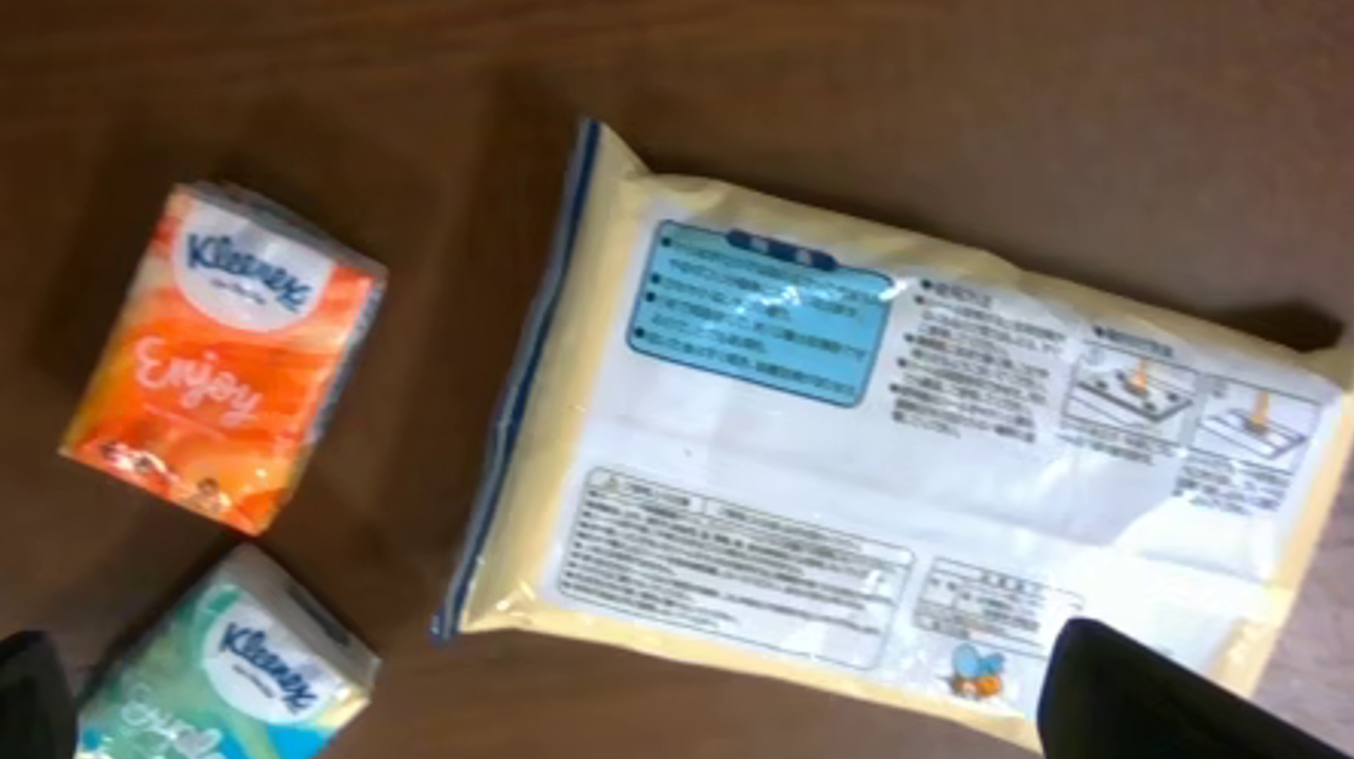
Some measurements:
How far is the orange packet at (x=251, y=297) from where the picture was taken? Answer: about 0.234 metres
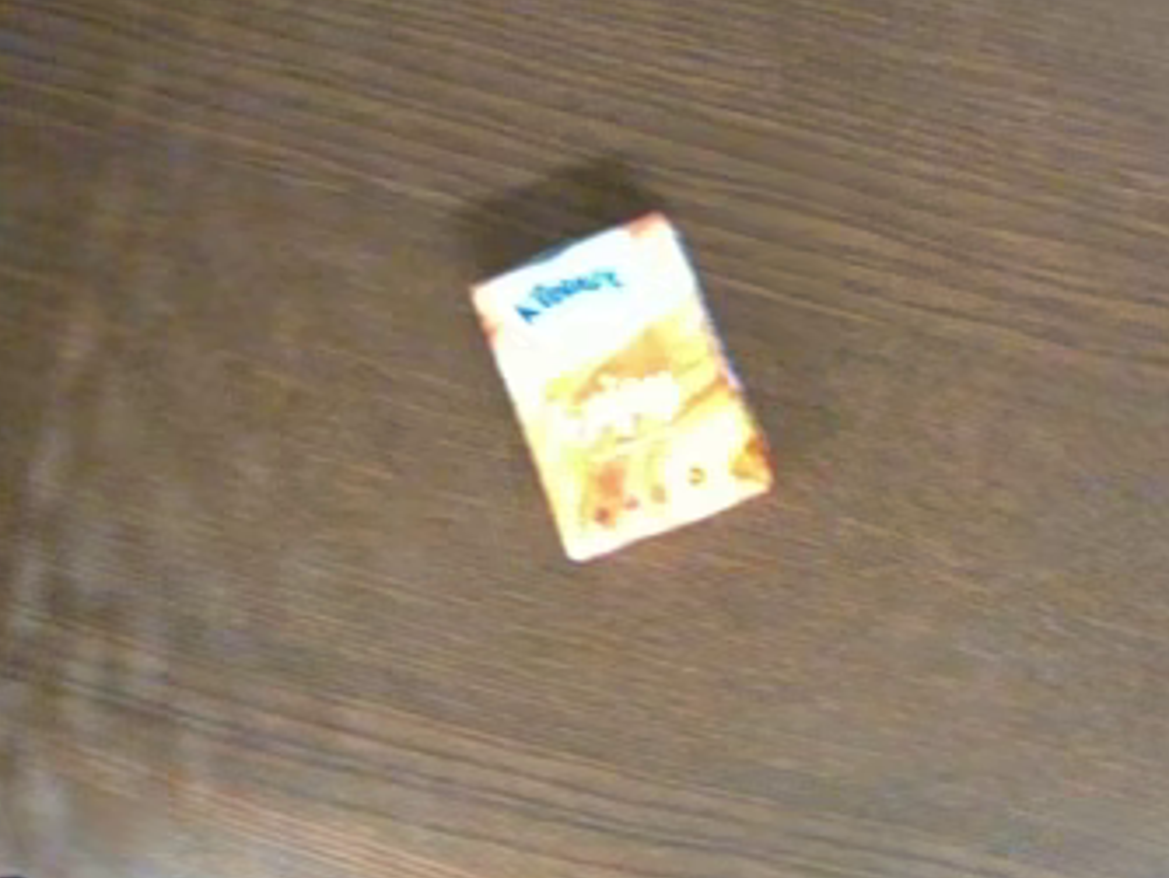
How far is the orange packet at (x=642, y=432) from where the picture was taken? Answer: about 0.281 metres
